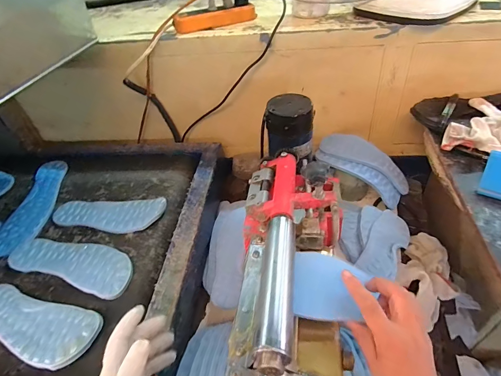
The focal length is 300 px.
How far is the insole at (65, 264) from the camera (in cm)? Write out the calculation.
Opposite edges: (16, 248), (128, 285)
Physical size: about 21.1 cm
Size in the image = sqrt((128 - 16)^2 + (285 - 248)^2) = 118 px
Depth = focal length * physical size / size in the image = 300 * 21.1 / 118 = 53.6 cm
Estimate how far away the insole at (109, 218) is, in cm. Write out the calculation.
Opposite edges: (52, 219), (163, 214)
Physical size: about 22.9 cm
Size in the image = sqrt((163 - 52)^2 + (219 - 214)^2) = 111 px
Depth = focal length * physical size / size in the image = 300 * 22.9 / 111 = 61.9 cm
